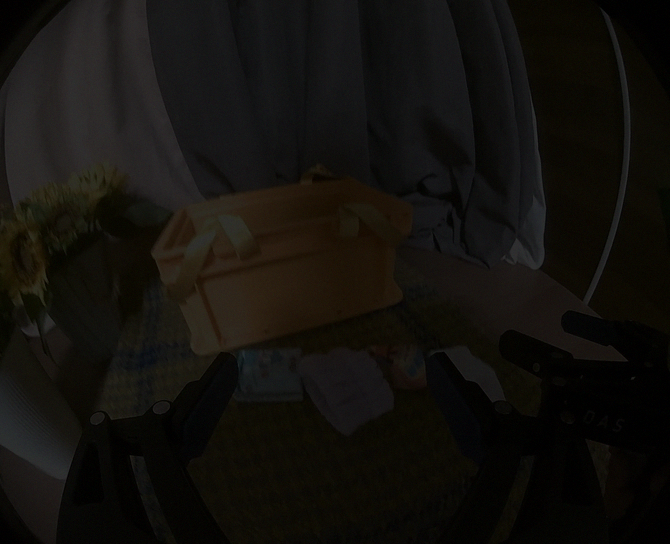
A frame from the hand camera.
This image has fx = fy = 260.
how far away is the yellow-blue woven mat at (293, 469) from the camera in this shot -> approximately 6.8 inches
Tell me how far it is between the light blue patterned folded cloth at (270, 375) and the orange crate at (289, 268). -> approximately 4.4 inches
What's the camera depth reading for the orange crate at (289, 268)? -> approximately 10.6 inches
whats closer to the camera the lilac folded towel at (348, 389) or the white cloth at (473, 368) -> the lilac folded towel
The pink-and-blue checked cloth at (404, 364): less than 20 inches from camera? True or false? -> true
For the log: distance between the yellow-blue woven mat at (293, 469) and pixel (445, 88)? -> approximately 21.7 inches
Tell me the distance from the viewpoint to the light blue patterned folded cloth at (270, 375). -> approximately 9.0 inches
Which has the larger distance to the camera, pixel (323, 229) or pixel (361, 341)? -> pixel (361, 341)
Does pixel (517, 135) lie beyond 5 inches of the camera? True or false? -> true
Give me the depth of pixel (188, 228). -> approximately 12.5 inches
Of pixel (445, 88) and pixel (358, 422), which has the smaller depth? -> pixel (358, 422)
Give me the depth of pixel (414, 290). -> approximately 15.1 inches
